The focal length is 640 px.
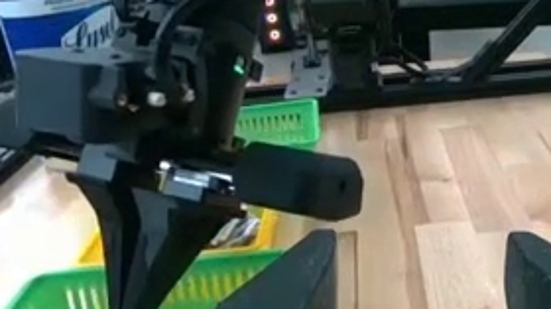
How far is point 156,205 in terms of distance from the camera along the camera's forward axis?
11.22 inches

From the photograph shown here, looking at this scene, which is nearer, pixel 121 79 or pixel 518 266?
pixel 518 266

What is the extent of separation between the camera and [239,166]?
29.3cm

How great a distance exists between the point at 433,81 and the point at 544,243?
0.719 m

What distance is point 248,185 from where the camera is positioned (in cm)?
28.9

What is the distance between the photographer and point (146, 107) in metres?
0.267

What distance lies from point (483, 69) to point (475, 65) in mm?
11

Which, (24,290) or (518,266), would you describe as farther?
(24,290)

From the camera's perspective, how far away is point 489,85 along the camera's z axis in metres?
0.776

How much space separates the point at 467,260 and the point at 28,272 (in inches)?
13.88

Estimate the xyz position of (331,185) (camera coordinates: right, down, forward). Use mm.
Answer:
(25, 14, 281)

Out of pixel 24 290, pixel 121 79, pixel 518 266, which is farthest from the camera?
pixel 24 290

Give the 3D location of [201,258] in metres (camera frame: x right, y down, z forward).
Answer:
(-0.043, 0.063, 0.398)

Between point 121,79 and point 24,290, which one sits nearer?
point 121,79

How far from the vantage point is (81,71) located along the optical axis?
0.252m

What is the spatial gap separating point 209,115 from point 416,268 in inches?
9.71

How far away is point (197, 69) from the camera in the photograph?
0.280m

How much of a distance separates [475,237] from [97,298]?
0.281 m

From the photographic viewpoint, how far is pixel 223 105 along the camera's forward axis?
0.294 m

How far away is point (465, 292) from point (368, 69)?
401mm

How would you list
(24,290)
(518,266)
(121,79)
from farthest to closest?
(24,290)
(121,79)
(518,266)

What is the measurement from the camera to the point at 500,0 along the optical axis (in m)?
1.006

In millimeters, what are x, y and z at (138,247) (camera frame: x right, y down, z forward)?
(-58, 40, 288)
